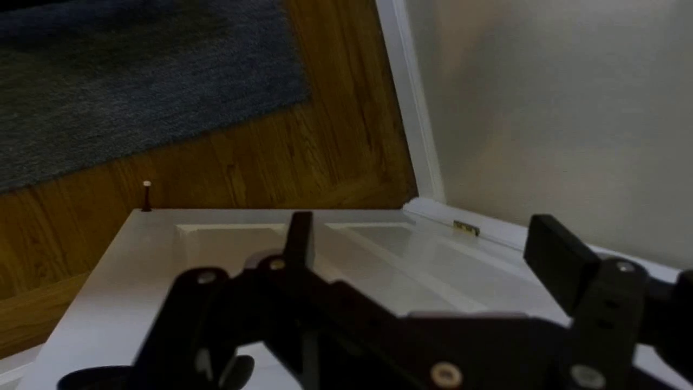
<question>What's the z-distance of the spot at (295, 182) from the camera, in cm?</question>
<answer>122.7 centimetres</answer>
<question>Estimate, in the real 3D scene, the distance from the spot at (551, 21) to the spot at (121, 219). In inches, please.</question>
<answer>43.7 inches</answer>
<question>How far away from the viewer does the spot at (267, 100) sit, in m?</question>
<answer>1.128 metres</answer>
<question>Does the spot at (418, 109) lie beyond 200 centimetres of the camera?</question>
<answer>No</answer>
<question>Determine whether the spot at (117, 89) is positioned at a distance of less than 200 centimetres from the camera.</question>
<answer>Yes</answer>
